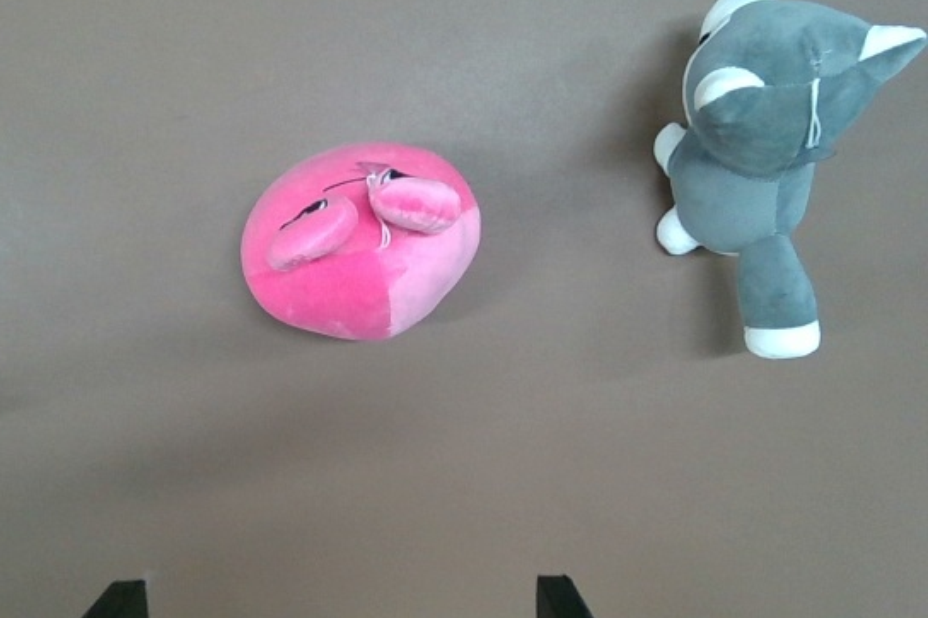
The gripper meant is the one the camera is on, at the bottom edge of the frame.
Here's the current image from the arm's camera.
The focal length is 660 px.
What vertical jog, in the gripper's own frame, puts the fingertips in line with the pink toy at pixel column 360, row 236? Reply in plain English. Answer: In the end effector's frame, the vertical correction needed to align with the pink toy at pixel column 360, row 236 is 10.2 centimeters up.
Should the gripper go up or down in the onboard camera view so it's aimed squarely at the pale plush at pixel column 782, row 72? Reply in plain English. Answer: Per the wrist feed, pointing the jaws at the pale plush at pixel column 782, row 72 needs a move up.
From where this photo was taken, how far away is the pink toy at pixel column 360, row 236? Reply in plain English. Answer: The pink toy at pixel column 360, row 236 appears at a camera distance of 43.9 centimeters.
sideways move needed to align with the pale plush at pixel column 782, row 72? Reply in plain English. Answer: Relative to the jaws, the side-to-side position of the pale plush at pixel column 782, row 72 is 26.9 centimeters to the right.
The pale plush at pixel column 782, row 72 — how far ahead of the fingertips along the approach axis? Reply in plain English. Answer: For the fingertips to be even with the pale plush at pixel column 782, row 72, the arm must advance 28.1 centimeters.
